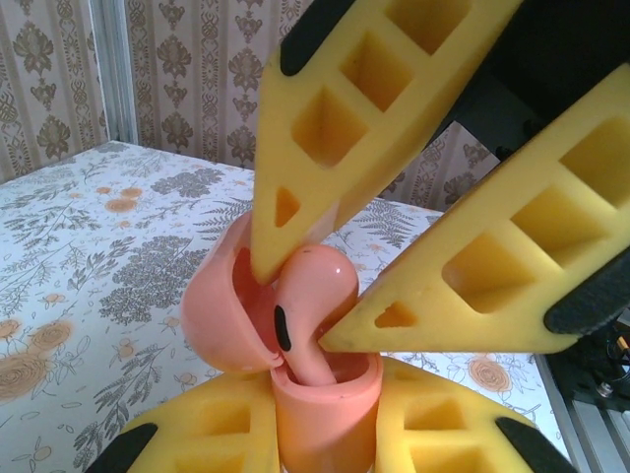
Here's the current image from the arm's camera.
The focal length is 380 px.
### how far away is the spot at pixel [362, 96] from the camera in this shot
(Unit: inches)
Close to 2.4 in.

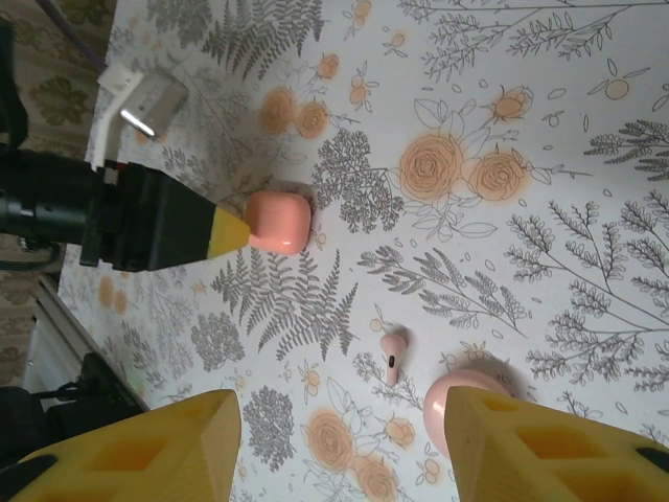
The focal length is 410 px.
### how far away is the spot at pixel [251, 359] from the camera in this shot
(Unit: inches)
Close to 13.1 in.

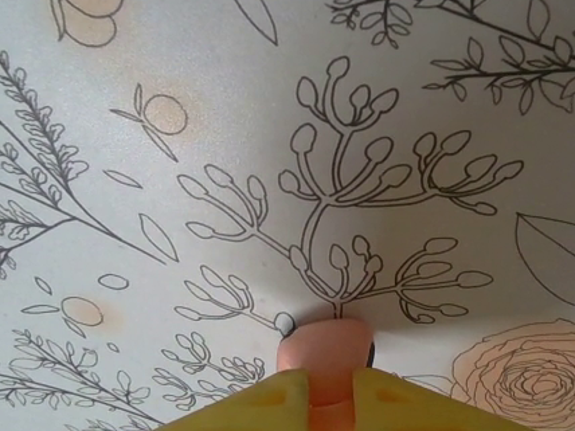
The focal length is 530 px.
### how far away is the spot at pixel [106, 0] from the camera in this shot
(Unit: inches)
Close to 2.8 in.

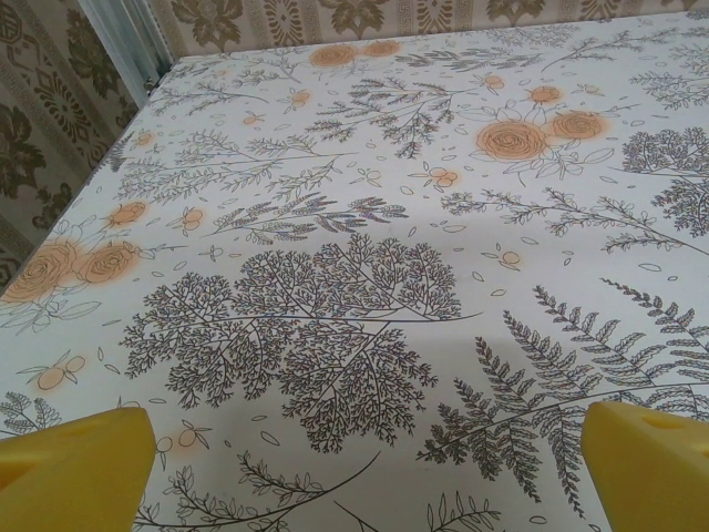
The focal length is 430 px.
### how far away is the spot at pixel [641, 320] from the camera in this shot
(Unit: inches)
Close to 6.8 in.

